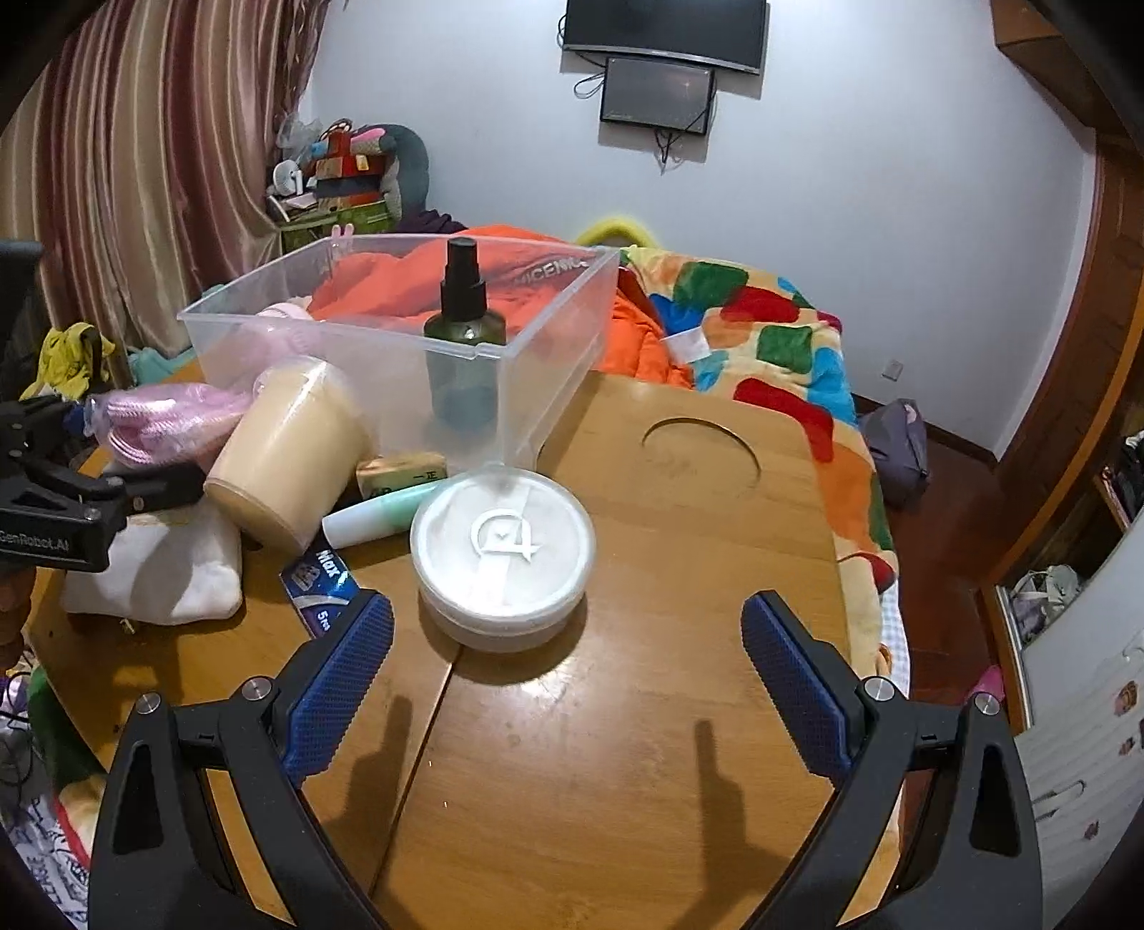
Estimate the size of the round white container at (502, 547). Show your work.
Real size ~ 6.2 cm
Edges: (421, 584), (593, 530)
Size in pixels = sqrt((593 - 421)**2 + (584 - 530)**2) = 180 px
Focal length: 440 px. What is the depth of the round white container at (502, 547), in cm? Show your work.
Distance from the camera = focal length * real size / size in pixels = 440 * 6.2 / 180 = 15.2 cm
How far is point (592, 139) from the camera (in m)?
1.362
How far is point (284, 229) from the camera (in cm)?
139.7
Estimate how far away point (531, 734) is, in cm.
12.9
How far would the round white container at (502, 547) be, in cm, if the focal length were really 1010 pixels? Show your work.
Distance from the camera = focal length * real size / size in pixels = 1010 * 6.2 / 180 = 34.8 cm
